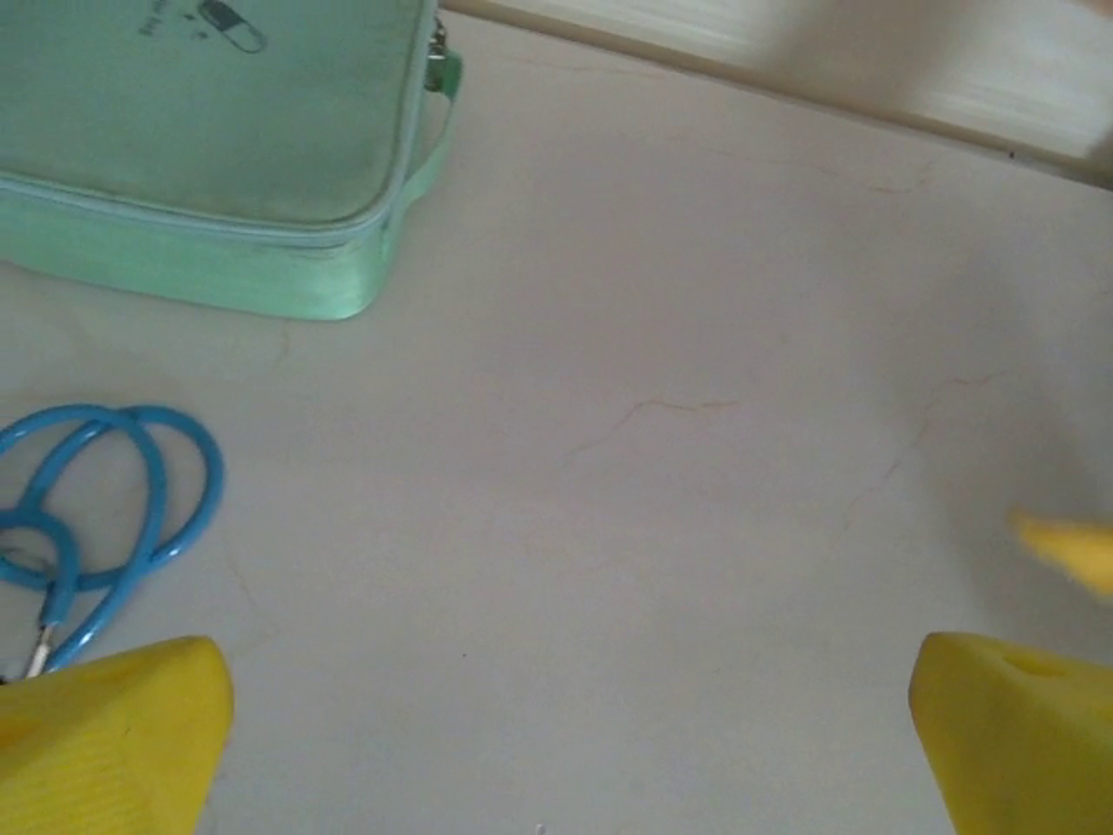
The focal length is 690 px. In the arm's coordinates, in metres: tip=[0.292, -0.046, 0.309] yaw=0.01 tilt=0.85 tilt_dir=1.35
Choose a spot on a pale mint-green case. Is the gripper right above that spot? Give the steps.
Pale mint-green case: at (211, 152)
Going straight down, the gripper lands at: (430, 684)
Error right in the picture: about -0.128 m
Error up in the picture: about 0.245 m
Picture right, in the arm's axes = (cos(yaw), sin(yaw)) = (cos(0.01), sin(0.01)) = (1.000, 0.010)
Picture up, in the arm's axes = (-sin(yaw), cos(yaw)) = (-0.010, 1.000)
Move = error right * picture right + error up * picture up = -0.128 * (1.000, 0.010) + 0.245 * (-0.010, 1.000) = (-0.130, 0.244) m
Goal = tip + move = (0.292, -0.046) + (-0.130, 0.244) = (0.162, 0.198) m
Distance to move = sqrt((-0.130)^2 + 0.244^2) = 0.276 m
Lined up (within 0.02 m)? 0.276 >= 0.02, so no
